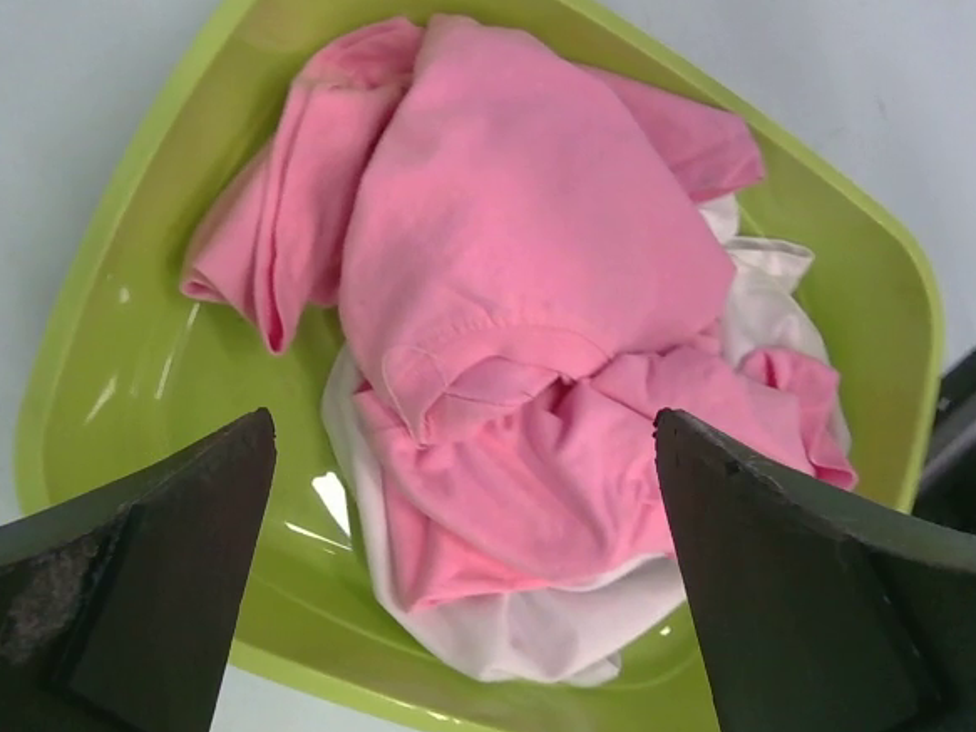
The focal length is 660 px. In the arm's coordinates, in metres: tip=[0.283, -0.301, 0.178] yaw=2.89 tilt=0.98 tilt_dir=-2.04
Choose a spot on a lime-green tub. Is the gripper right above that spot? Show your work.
Lime-green tub: at (141, 369)
Where the gripper would land: (372, 414)
Gap right in the image ≈ -0.092 m
Gap up in the image ≈ 0.019 m
Image right, in the arm's axes = (cos(yaw), sin(yaw)) = (cos(2.89), sin(2.89)) = (-0.969, 0.249)
Image up, in the arm's axes = (-sin(yaw), cos(yaw)) = (-0.249, -0.969)
Move = gap right × image right + gap up × image up = -0.092 × (-0.969, 0.249) + 0.019 × (-0.249, -0.969) = (0.084, -0.041) m
Goal = tip + move = (0.283, -0.301) + (0.084, -0.041) = (0.367, -0.342) m
Length of the move = √(0.084² + (-0.041)²) = 0.093 m
Lined up (within 0.02 m)? 0.093 ≥ 0.02, so no
